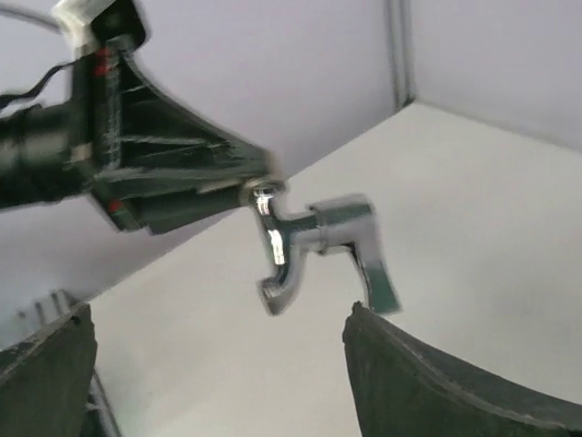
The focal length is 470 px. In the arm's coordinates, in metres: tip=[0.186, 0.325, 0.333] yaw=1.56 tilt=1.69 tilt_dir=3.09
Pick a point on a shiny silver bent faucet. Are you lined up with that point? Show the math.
Shiny silver bent faucet: pixel (332, 228)
Going straight down, the gripper lands: below the picture
Offset right in the picture ≈ 0.039 m
Offset up in the picture ≈ 0.097 m
Picture right, in the arm's axes = (cos(yaw), sin(yaw)) = (cos(1.56), sin(1.56)) = (0.011, 1.000)
Picture up, in the arm's axes = (-sin(yaw), cos(yaw)) = (-1.000, 0.011)
Move = offset right × picture right + offset up × picture up = 0.039 × (0.011, 1.000) + 0.097 × (-1.000, 0.011) = (-0.097, 0.040) m
Target = tip + move = (0.186, 0.325) + (-0.097, 0.040) = (0.089, 0.365) m
Distance to move = √((-0.097)² + 0.040²) = 0.105 m
Lined up (within 0.02 m)? 0.105 ≥ 0.02, so no
